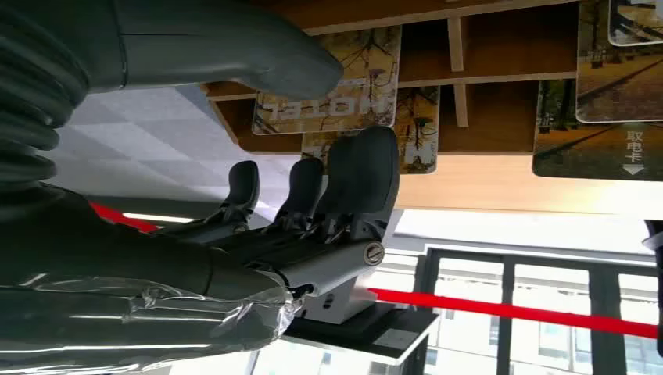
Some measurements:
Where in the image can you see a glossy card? 361,92
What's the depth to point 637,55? 10.9 cm
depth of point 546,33 12.5 cm
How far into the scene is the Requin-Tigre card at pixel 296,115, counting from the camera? I don't see any Requin-Tigre card in this image.
